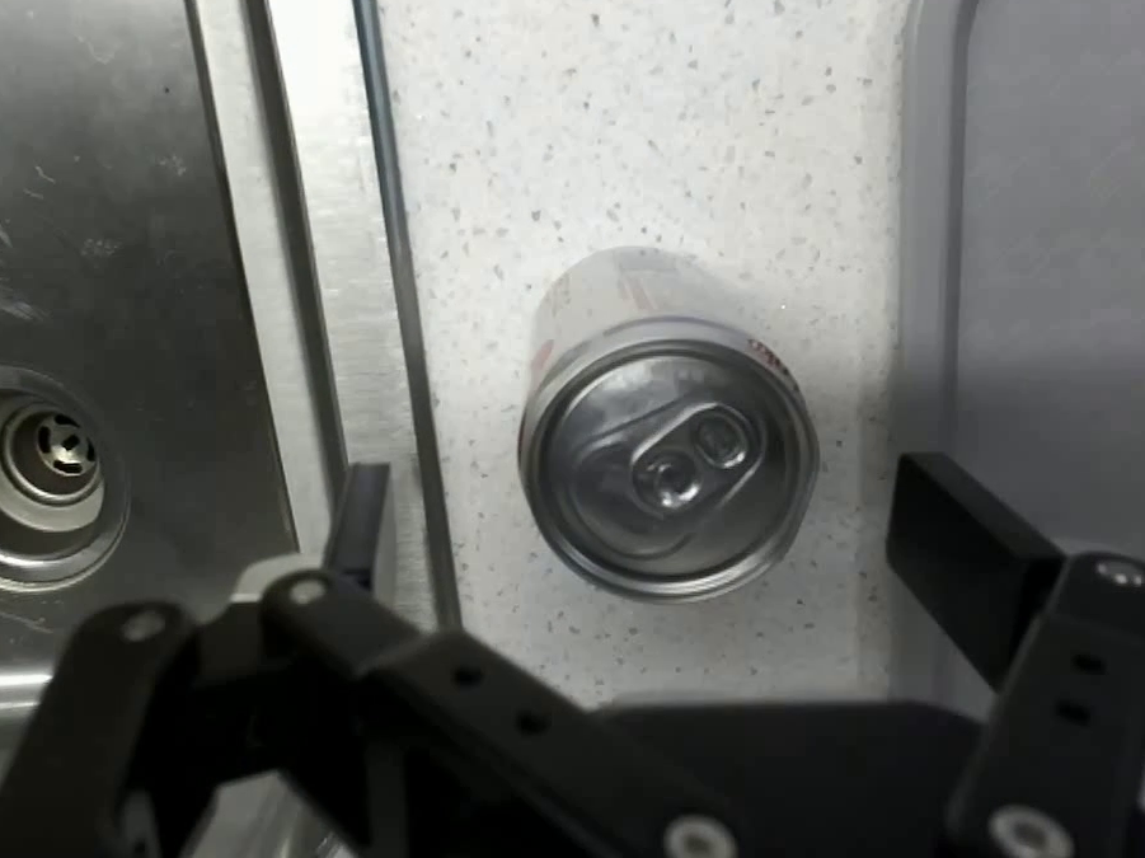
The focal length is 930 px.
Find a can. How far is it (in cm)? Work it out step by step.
Pixel: (666, 440)
Edge pixels: (524, 408), (815, 446)
Apparent size = √((815 - 524)² + (446 - 408)²) = 293 px
Actual size ≈ 5.5 cm
Depth = focal length · actual size / apparent size = 930 · 5.5 / 293 = 17.5 cm
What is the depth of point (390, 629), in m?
0.11
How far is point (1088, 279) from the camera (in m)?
0.26
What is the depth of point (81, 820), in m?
0.08
